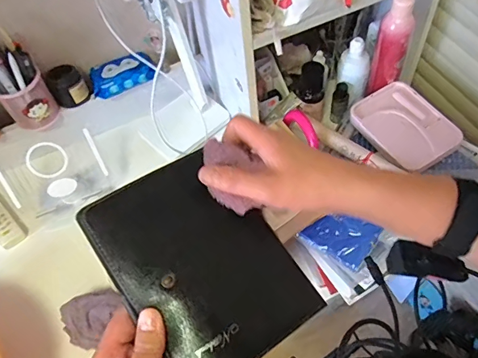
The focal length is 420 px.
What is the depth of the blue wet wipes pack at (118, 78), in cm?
81.7
